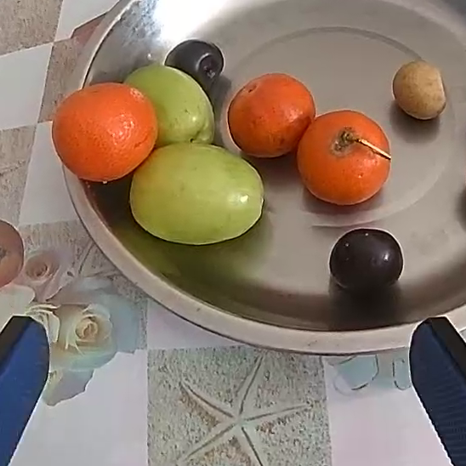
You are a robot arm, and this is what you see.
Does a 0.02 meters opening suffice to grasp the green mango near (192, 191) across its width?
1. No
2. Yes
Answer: 1
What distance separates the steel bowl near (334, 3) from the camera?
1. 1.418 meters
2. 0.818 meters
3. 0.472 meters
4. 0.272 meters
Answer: 4
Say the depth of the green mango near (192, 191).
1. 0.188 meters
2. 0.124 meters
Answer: 1
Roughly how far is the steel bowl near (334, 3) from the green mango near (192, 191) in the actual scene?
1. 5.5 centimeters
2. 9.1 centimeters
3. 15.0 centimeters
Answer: 3
